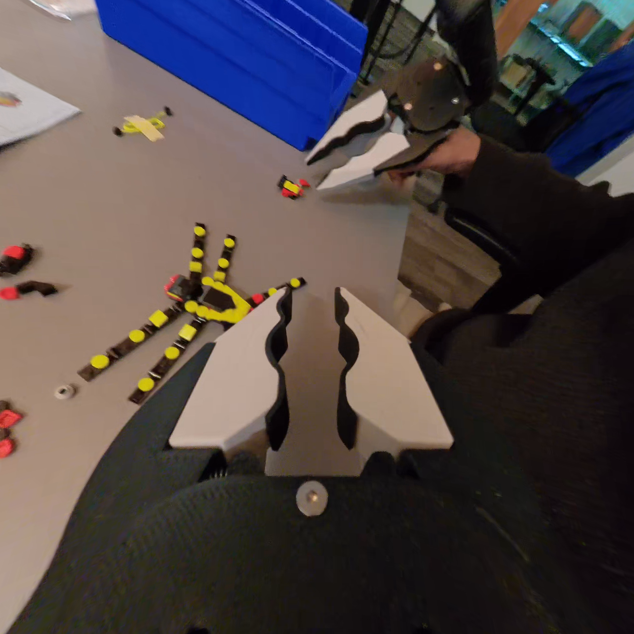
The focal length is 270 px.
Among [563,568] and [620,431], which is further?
[620,431]

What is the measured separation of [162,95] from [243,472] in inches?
16.24

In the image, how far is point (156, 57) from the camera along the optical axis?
318 mm

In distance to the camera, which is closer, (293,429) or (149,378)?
(149,378)

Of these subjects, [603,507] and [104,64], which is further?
[104,64]

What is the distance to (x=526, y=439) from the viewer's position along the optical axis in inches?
7.30

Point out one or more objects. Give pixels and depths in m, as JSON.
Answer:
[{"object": "blue bin", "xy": [240, 58], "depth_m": 0.293}, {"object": "small metal nut", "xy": [65, 391], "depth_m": 0.154}]

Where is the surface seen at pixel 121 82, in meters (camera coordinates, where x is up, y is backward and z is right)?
(0.256, -0.289, -0.212)

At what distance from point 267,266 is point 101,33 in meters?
0.357

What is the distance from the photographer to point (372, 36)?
6.010 feet

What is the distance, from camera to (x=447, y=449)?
0.062 meters

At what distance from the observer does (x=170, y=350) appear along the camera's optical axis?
0.180 meters

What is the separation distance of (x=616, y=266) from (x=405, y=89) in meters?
0.249

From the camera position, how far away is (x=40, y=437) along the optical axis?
14.3cm

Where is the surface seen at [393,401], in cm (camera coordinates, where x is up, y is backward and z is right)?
(-2.3, -7.4, 2.1)

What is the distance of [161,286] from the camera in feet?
0.674

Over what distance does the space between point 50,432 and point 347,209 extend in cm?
33.8

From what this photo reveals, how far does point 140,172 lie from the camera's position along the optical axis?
24.6 cm
